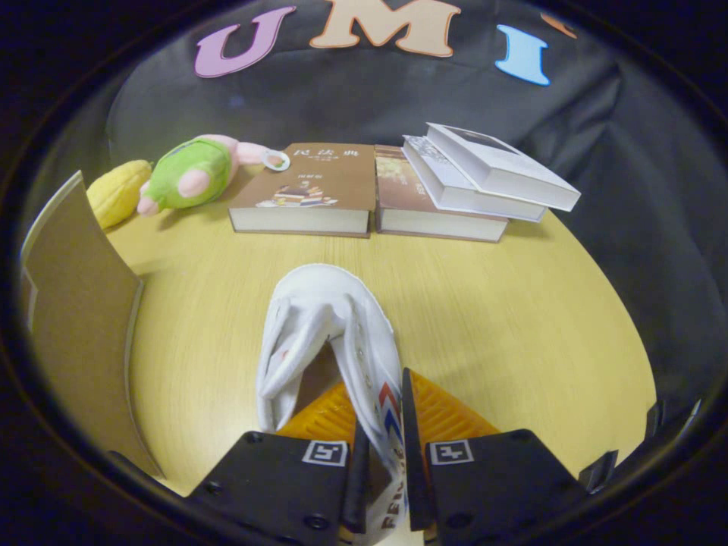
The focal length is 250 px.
The table at (506, 319) — depth? Tell me briefly.
Answer: Depth: 22.5 centimeters.
Compute the depth difference, the surface at (498, 132) minus the surface at (462, 228). Tell me briefly.
Answer: 23.7 centimeters.
Can you estimate how far the table at (506, 319) is from the surface at (585, 300)? Tell me briefly.
Answer: That's roughly 16.1 centimeters.
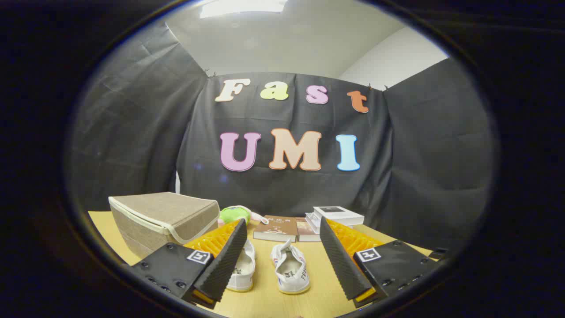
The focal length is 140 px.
The surface at (359, 110) — depth? Tell me briefly.
Answer: Depth: 106.9 centimeters.
Can you estimate how far the surface at (217, 94) is from the surface at (211, 67)? Tell me briefly.
Answer: That's roughly 46.7 centimeters.
